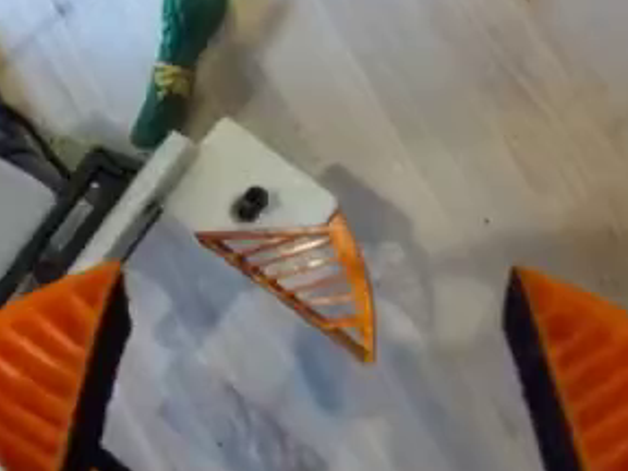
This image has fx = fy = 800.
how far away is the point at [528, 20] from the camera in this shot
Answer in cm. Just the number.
42.3
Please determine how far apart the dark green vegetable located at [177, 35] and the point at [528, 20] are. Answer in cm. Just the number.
18.8
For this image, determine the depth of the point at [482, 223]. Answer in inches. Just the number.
17.0
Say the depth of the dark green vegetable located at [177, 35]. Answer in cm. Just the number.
44.0
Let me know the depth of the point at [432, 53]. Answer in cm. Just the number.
43.4
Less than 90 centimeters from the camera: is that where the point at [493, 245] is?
yes
